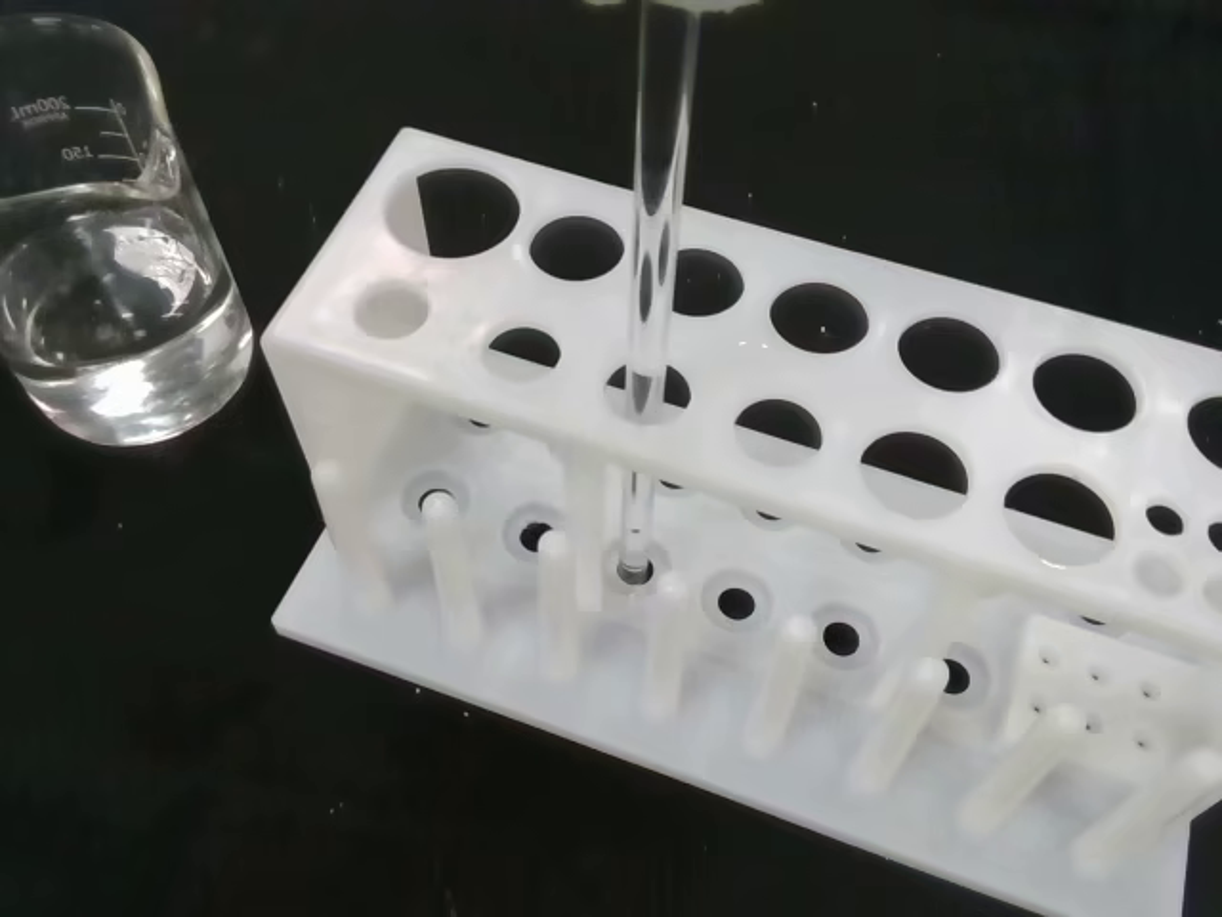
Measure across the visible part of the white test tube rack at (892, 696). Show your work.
Actual size ~ 13.2 cm
Edges: (684, 780), (830, 248)
Size in pixels = sqrt((830 - 684)**2 + (780 - 248)**2) = 552 px
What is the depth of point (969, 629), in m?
0.305
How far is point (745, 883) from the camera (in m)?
0.276
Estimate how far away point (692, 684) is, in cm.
29.6
